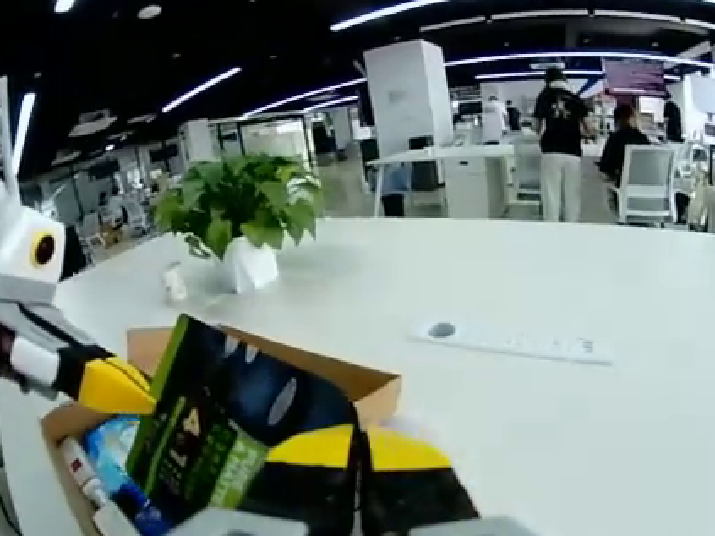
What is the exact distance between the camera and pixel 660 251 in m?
0.589

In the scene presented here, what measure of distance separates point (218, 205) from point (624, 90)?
10.469ft

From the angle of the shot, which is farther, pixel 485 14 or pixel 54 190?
pixel 54 190

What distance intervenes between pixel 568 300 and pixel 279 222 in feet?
1.837

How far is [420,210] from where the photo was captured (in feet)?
14.420

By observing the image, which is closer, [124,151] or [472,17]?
[472,17]

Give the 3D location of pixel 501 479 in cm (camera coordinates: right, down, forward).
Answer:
(12.7, 18.7, 25.7)

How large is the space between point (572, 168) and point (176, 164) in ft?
20.496

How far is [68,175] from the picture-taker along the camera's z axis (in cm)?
473.9

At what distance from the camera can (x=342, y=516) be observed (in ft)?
0.201

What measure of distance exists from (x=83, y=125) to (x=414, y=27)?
18.260ft

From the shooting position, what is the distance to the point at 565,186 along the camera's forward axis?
2.309 meters

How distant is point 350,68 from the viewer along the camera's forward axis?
17.509 feet

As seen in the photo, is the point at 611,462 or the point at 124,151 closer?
the point at 611,462

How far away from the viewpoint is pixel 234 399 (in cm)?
16.1

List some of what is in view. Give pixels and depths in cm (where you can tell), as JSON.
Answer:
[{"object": "pouch", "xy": [217, 411], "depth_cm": 16.4}, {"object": "box", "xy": [311, 369]}]

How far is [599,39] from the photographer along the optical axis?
4.117 m

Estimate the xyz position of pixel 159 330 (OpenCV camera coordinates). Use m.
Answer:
(-0.263, 0.084, 0.418)
